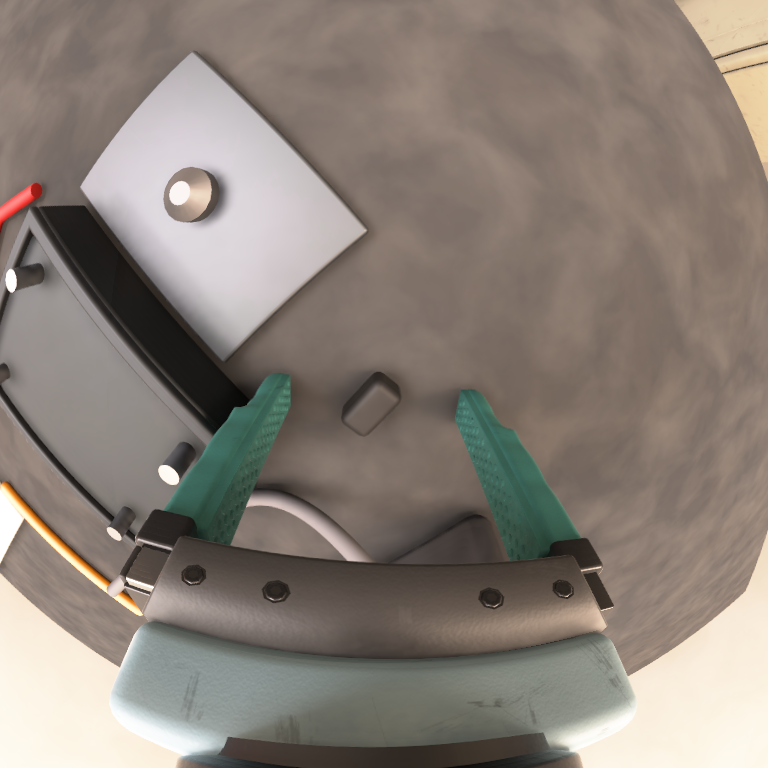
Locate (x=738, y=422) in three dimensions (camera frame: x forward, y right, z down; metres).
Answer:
(0.187, 0.297, 0.032)

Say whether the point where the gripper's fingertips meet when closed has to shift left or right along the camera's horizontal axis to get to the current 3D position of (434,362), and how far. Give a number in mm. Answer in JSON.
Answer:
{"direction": "right", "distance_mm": 28}

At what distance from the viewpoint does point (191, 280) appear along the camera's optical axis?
0.448ft

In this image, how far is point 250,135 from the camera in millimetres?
113

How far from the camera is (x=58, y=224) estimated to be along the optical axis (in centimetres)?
9.8

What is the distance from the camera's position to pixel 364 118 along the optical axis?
0.118 meters

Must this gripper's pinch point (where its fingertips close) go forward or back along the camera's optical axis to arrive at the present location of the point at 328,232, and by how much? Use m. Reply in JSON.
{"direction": "back", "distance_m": 0.036}

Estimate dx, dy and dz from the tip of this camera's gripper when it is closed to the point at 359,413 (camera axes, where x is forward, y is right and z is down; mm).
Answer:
(-15, -6, 6)

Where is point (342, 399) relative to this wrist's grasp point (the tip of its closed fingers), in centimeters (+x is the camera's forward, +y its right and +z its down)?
(0.0, -1.6, 0.1)

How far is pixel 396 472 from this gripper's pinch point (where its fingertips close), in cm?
4.6

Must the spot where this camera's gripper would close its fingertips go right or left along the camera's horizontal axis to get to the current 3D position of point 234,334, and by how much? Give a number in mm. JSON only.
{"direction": "left", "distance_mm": 63}

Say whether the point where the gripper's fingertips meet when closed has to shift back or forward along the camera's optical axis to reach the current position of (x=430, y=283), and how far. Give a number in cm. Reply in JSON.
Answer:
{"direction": "back", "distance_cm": 2.1}

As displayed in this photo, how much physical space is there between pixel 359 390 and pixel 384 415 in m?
0.016

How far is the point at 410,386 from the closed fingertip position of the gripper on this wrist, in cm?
1.8

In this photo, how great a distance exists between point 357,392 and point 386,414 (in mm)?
17

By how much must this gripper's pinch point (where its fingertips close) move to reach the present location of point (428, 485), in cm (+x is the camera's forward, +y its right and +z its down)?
(2.2, 2.9, 5.0)

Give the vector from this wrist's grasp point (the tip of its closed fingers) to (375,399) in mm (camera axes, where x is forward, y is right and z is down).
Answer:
(-18, 1, 0)

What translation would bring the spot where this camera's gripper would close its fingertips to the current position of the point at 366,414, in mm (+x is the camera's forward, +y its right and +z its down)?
(-15, -3, 7)

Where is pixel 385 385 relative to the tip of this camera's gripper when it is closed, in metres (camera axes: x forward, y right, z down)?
(-0.018, 0.005, -0.006)

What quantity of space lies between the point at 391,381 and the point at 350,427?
0.090 ft
